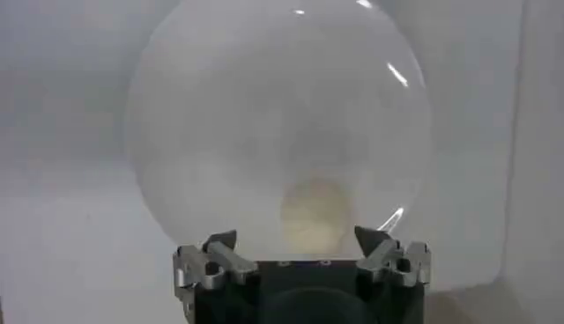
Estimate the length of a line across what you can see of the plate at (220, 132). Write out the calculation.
Real size: about 31.9 cm
Edge pixels: (126, 129), (429, 129)
Size in the image = 429 - 126 = 303 px
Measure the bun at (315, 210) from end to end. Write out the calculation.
Real size: about 8.5 cm
Edge pixels: (311, 181), (322, 253)
Size in the image = sqrt((322 - 311)^2 + (253 - 181)^2) = 73 px
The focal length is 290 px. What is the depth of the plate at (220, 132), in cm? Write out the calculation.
Distance from the camera = focal length * real size / size in the image = 290 * 31.9 / 303 = 30.5 cm
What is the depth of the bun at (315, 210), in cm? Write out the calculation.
Distance from the camera = focal length * real size / size in the image = 290 * 8.5 / 73 = 33.8 cm
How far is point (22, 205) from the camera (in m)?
0.27
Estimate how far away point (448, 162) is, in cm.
34.9
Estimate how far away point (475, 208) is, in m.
0.36
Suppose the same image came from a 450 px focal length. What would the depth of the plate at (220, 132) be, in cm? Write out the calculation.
Distance from the camera = focal length * real size / size in the image = 450 * 31.9 / 303 = 47.4 cm
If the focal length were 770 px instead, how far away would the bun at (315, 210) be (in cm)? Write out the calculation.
Distance from the camera = focal length * real size / size in the image = 770 * 8.5 / 73 = 89.7 cm
